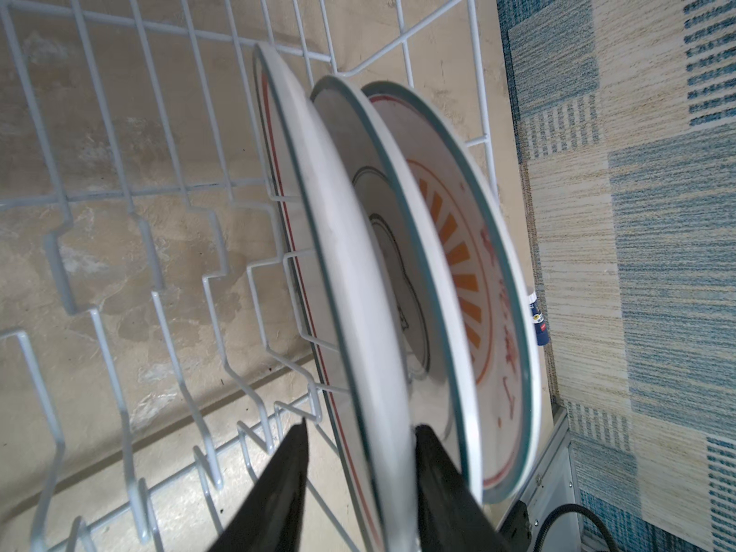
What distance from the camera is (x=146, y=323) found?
181mm

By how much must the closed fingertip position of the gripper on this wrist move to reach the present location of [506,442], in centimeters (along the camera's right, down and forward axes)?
(4.9, 0.4, 1.0)

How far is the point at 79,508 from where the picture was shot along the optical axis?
164 millimetres

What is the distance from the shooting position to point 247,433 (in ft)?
0.708

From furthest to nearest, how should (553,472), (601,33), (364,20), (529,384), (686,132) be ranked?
(553,472), (601,33), (686,132), (364,20), (529,384)

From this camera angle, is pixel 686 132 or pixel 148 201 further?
pixel 686 132

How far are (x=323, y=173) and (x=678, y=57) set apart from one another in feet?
1.793

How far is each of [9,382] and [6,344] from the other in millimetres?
17

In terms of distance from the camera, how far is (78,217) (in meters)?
0.160

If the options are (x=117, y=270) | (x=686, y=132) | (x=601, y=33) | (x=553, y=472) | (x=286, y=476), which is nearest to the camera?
(x=286, y=476)

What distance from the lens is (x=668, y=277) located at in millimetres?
446

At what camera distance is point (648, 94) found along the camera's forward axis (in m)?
0.404

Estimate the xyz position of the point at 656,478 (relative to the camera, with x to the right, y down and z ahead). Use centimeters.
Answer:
(48.6, 31.8, 54.2)

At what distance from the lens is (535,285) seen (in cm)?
58.9

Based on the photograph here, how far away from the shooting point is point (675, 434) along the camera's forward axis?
0.500m

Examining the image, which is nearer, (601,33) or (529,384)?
(529,384)

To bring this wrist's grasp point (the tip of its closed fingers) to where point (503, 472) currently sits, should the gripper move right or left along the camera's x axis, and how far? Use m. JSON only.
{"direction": "right", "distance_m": 0.049}

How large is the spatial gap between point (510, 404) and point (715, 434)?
60.9cm

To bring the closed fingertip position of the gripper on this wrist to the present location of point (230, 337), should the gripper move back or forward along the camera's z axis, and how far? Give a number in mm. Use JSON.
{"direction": "forward", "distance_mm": 117}

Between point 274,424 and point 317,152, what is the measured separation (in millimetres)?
217

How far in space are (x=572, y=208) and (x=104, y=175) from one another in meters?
0.590

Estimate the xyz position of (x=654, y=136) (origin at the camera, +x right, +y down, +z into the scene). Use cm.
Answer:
(38.0, -17.3, 41.3)

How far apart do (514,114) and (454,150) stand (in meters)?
0.530

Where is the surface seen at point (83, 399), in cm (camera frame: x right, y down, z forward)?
(-15.3, 6.2, 16.4)

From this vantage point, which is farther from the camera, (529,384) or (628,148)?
(628,148)

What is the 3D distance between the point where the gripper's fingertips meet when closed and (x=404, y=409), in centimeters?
3.4

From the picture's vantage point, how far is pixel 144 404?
18.1 centimetres
